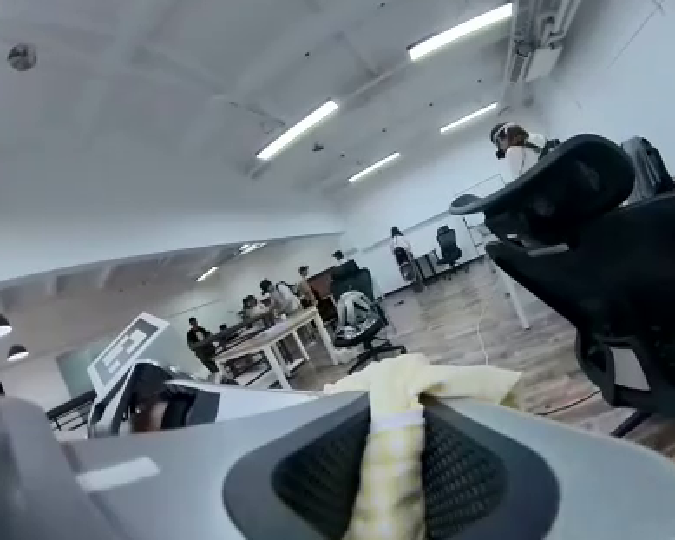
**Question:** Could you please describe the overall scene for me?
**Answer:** This is a large, bright indoor workspace with white walls and long ceiling lights, seen at a tilt. Several people are standing around the room near tables, and there are dark office chairs on the right and further back. Part of a grey device and some pale fabric fill the foreground.

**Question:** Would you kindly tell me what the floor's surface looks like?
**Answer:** Wood-look planks

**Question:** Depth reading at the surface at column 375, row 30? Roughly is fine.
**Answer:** It's about 2.5 metres away.

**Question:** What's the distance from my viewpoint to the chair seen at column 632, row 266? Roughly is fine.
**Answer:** Maybe 0.3 metres.

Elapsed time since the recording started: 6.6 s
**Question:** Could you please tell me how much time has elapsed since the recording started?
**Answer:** 6.6 seconds have elapsed since the recording started.

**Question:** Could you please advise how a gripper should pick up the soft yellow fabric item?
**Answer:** Pinch a loose fold of the fabric gently and lift it slowly so that it doesn't snag or slip.

